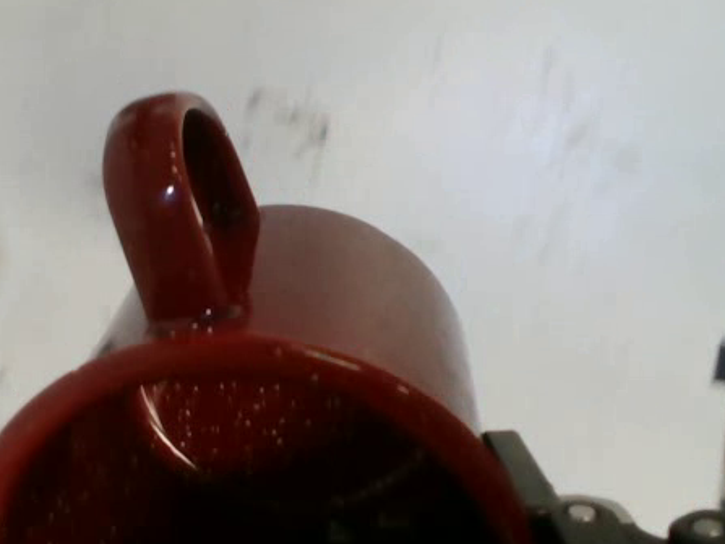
Q: I wonder if the spot at pixel (432, 413) is further away from the camera than the spot at pixel (592, 289). (Y/N)
A: N.
Q: Tell me the distance between the camera and the spot at pixel (581, 52). (Unit: centimetres) Round it. Write numbers in words.
A: Thirty-nine centimetres.
Q: Work out how far the spot at pixel (394, 17) is from the camera's viewpoint. (Unit: centimetres) Round it. Write numbers in words.
A: Thirty-nine centimetres.
Q: is the spot at pixel (341, 190) more distant from the lens than the spot at pixel (531, 500)
(Y/N)
A: Y.
Q: Tell me the distance from the viewpoint to the spot at pixel (476, 268). (Unit: centimetres) Round it. Write numbers in words.
A: Thirty-nine centimetres.
Q: Estimate how far the spot at pixel (581, 52) lies from the spot at pixel (341, 190) in the physical scene. (Unit: centimetres) Round it. Write numbers in words.
A: Eleven centimetres.
